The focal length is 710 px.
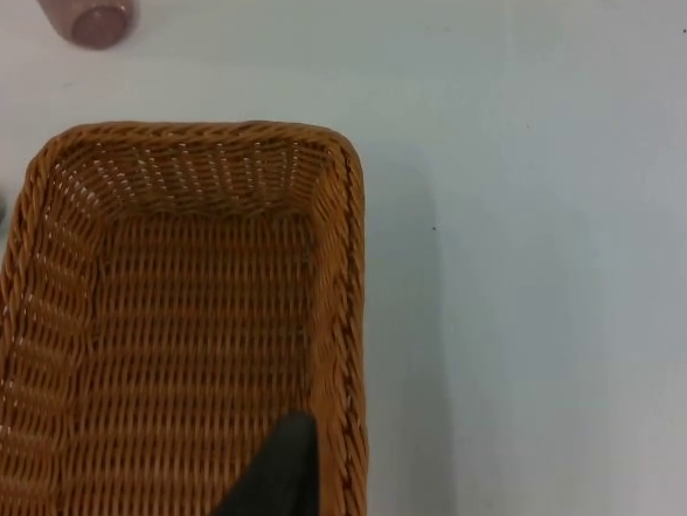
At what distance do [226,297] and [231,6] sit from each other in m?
0.257

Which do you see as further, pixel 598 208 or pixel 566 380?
pixel 598 208

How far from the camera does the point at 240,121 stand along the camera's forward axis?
51.6 centimetres

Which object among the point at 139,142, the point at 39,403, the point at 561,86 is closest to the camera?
the point at 39,403

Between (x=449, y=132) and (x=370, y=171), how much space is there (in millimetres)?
64

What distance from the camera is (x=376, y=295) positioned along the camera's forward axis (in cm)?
44.8

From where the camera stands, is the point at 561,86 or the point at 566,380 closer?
the point at 566,380

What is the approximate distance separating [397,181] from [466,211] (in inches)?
2.02

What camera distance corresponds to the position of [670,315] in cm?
43.4

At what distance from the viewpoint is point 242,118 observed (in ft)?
1.695

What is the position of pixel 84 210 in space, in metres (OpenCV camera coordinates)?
(-0.161, -0.030, 0.447)

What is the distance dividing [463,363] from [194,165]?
0.672 feet

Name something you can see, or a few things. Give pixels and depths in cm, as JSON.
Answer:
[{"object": "basket", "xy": [173, 318], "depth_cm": 43.7}, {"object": "pinkish cylinder", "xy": [85, 4], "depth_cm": 51.6}]

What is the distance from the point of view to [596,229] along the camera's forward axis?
46.4 centimetres

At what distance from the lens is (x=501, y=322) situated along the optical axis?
436 millimetres

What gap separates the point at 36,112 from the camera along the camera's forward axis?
0.526 m

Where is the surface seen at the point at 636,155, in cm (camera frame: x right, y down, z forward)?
(20.0, -7.0, 49.0)

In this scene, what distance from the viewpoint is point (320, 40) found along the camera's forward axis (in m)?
0.551
